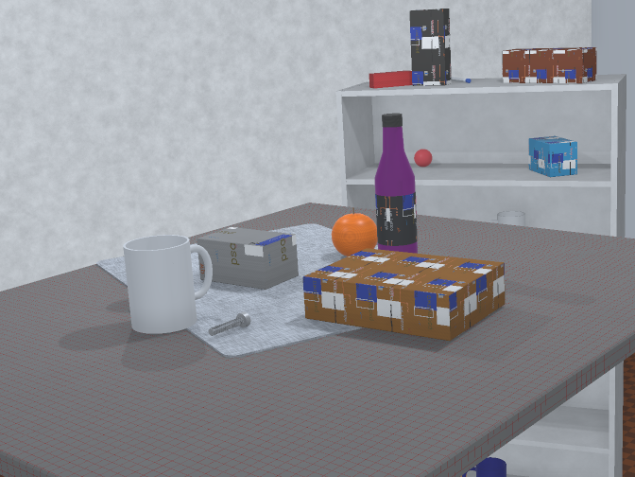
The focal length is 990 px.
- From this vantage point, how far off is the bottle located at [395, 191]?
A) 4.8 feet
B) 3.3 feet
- A
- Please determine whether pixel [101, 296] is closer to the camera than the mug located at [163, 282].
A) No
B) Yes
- A
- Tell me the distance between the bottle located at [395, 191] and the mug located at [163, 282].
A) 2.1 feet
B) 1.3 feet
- B
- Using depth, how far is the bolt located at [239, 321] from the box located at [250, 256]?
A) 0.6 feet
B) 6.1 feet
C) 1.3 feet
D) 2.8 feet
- A
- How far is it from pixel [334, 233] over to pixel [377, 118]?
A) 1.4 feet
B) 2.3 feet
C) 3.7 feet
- C
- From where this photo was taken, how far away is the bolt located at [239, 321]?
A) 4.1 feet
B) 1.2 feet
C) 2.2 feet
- A
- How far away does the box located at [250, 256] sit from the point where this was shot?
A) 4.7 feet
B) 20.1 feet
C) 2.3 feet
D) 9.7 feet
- A
